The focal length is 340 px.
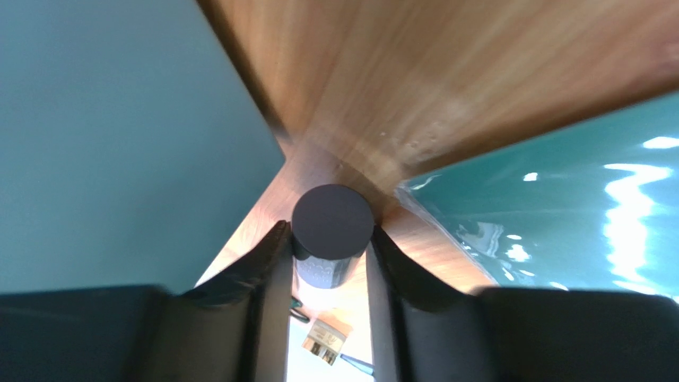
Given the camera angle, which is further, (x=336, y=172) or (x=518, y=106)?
(x=336, y=172)

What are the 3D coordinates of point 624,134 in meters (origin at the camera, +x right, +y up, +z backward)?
(0.051, 0.010, -0.059)

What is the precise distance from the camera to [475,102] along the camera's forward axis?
0.073 metres

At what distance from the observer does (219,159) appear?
3.91 inches

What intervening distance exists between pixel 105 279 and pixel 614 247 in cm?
12.1

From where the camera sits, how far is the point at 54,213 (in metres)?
0.068

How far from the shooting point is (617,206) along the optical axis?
7.1 cm

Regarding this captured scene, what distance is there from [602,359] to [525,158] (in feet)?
0.173

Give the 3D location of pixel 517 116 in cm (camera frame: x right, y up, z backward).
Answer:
(3.8, 1.5, -7.0)

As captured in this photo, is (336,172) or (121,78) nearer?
(121,78)

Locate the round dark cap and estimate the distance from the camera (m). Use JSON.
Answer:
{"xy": [332, 218], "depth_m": 0.127}

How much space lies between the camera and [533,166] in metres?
0.075

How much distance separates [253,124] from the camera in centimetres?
10.7

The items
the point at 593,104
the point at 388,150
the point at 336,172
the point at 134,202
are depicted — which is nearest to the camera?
the point at 593,104

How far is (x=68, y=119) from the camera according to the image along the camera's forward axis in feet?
0.219

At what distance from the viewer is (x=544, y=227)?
0.087 meters

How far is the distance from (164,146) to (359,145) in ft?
0.180
